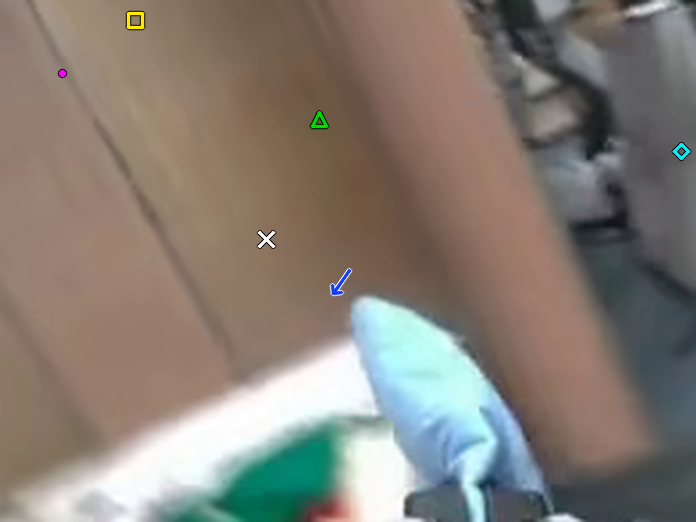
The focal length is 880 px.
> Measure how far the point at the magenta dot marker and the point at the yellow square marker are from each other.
Approximately 0.17 metres.
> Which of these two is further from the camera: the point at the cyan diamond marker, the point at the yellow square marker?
The point at the cyan diamond marker is more distant.
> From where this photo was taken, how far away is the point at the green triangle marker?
That's 1.86 metres.
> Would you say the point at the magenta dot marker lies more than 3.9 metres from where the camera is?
no
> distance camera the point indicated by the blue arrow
I'd estimate 1.87 metres.
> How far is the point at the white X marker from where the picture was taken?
1.82 metres from the camera.
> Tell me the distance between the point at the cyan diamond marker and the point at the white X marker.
Roughly 1.35 metres in a straight line.
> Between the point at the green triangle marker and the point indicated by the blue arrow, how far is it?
About 0.36 metres apart.
